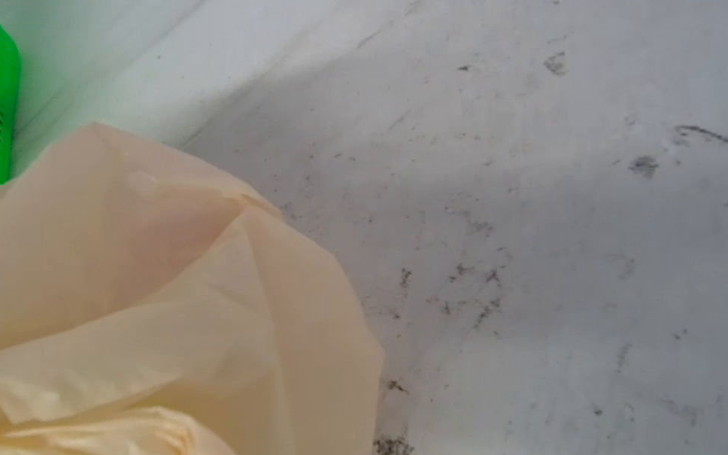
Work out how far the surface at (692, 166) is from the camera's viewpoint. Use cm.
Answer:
~20.9 cm
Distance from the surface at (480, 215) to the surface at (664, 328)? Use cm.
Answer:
~7.2 cm
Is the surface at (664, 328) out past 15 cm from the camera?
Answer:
yes
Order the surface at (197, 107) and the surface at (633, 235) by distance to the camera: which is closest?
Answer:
the surface at (633, 235)
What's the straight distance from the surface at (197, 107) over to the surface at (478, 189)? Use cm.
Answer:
~17.5 cm
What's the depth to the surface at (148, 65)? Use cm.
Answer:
~33.0 cm
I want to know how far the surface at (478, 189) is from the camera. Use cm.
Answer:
~22.9 cm
